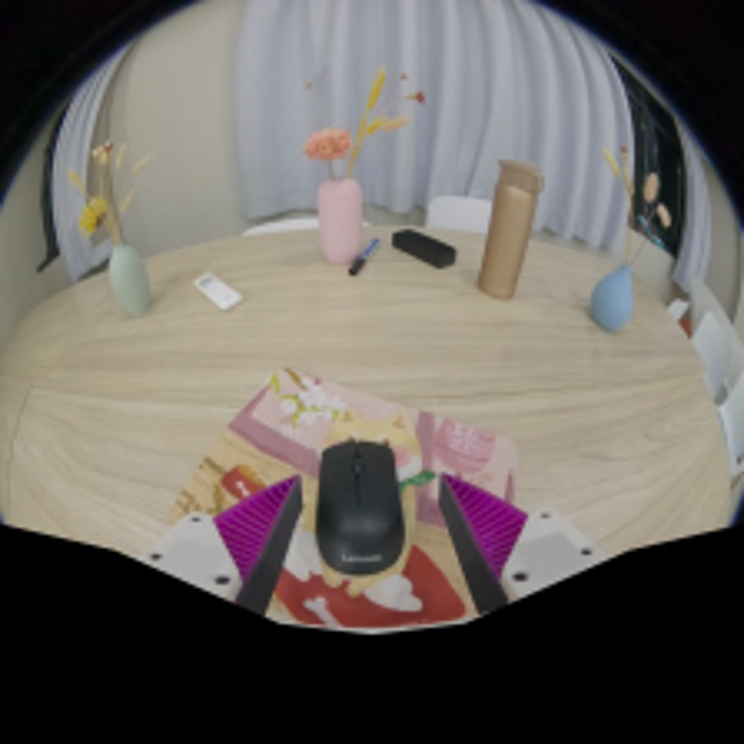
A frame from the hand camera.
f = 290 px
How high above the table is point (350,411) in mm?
0mm
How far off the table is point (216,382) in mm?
0mm
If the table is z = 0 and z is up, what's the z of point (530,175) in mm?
205mm
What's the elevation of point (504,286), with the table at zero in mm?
26mm
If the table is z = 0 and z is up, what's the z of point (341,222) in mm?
81mm
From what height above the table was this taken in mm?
222mm
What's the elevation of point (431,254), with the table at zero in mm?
22mm
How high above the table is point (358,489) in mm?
41mm
